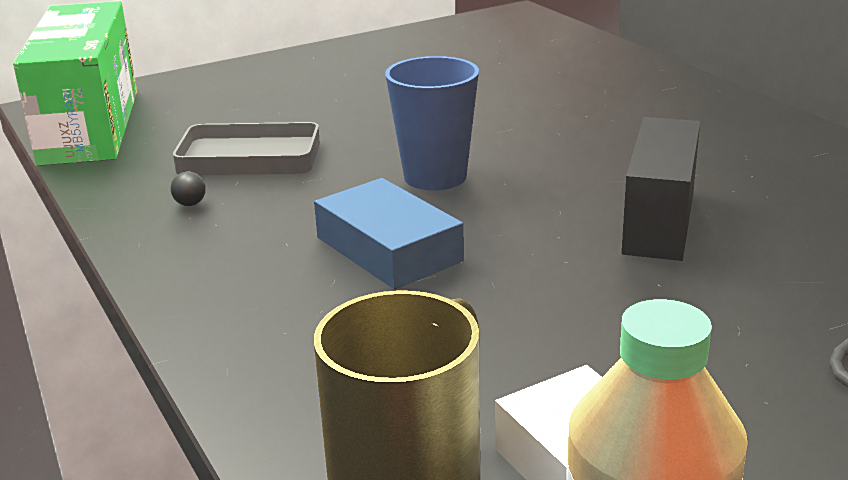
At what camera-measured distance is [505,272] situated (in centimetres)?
70.0

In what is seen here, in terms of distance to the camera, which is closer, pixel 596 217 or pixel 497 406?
pixel 497 406

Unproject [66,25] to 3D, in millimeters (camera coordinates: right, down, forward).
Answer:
(-310, -186, 922)

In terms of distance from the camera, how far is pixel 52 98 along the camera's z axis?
0.854 meters

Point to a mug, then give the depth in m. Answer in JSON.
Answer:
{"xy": [401, 409], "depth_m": 0.442}

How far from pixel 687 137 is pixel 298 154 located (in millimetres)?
301

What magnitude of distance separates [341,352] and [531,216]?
1.002ft

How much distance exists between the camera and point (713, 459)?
361 mm

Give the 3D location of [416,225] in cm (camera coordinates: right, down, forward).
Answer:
(-0.5, -1.0, 69.9)

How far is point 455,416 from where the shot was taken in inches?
17.96

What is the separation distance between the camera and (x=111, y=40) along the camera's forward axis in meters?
0.914

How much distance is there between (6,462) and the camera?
182.3 centimetres

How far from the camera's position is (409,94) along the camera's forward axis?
77.0 centimetres

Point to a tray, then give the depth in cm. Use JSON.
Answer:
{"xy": [248, 148], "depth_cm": 88.9}

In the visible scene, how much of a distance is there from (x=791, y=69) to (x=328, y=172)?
559 mm

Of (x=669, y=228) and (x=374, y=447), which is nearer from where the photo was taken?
(x=374, y=447)

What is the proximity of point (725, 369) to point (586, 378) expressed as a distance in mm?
102

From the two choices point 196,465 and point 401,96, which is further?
point 401,96

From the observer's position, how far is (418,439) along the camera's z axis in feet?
1.480
